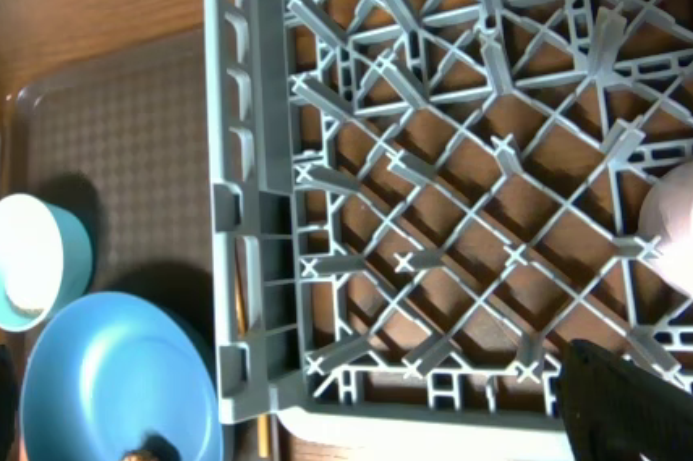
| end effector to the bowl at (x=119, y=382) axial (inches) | 11 |
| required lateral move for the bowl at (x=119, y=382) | left |
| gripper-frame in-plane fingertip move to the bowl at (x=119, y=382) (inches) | left: 6, down: 10 |
